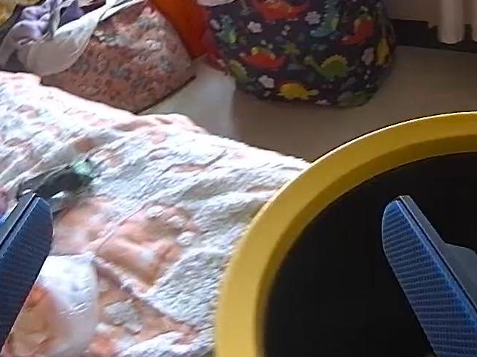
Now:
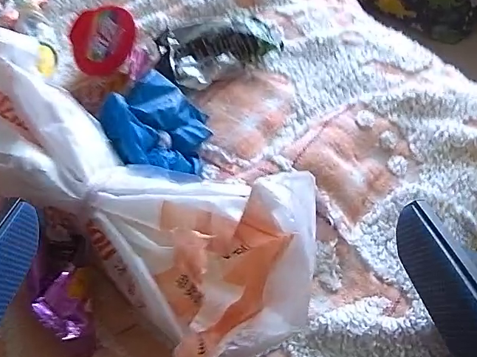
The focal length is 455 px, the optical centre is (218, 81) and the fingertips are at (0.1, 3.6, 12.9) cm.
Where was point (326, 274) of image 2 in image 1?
[128, 322]
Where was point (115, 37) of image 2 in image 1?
out of view
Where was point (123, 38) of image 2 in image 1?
out of view
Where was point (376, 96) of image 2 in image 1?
[167, 192]
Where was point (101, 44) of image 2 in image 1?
out of view
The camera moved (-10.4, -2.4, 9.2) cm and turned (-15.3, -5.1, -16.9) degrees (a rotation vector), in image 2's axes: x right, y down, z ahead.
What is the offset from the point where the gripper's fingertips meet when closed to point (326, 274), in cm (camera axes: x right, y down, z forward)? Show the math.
Match in image 1: (128, 322)
Lens distortion: too large to triangulate
Depth ≈ 17.3 cm
Right of the camera ≈ 4.5 cm
Down from the camera ≈ 8.0 cm
From the fingertips = (right, down, depth) − fingertips = (4.5, 8.0, 17.3) − (0.1, 3.6, 12.9) = (4.4, 4.4, 4.4) cm
Between the fingers? no
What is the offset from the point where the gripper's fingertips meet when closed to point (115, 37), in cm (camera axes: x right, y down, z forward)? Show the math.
Match in image 1: out of view, so can't triangulate
Depth ≈ 20.0 cm
Right of the camera = (x − centre x) × depth / focal length = (115 − 218) × 20.0 / 455 = -4.5 cm
Down from the camera = (y − centre y) × depth / focal length = (37 − 81) × 20.0 / 455 = -1.9 cm
From the fingertips = (right, down, depth) − fingertips = (-4.5, -1.9, 20.0) − (0.1, 3.6, 12.9) = (-4.6, -5.5, 7.1) cm
Between the fingers? no
